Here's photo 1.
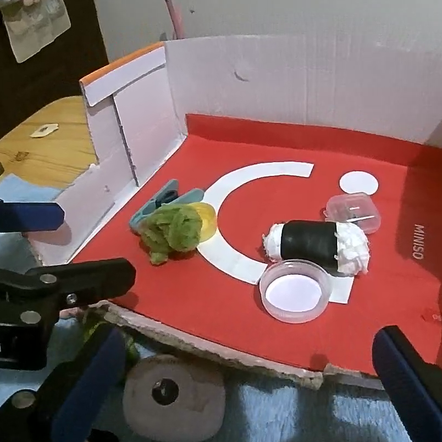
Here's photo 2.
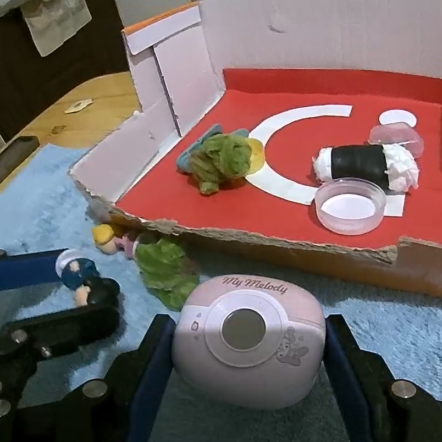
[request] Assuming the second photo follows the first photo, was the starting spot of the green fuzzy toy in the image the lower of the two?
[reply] yes
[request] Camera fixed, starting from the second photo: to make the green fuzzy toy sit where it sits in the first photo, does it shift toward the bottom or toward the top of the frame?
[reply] toward the bottom
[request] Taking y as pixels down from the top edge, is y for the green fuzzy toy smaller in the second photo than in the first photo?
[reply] yes
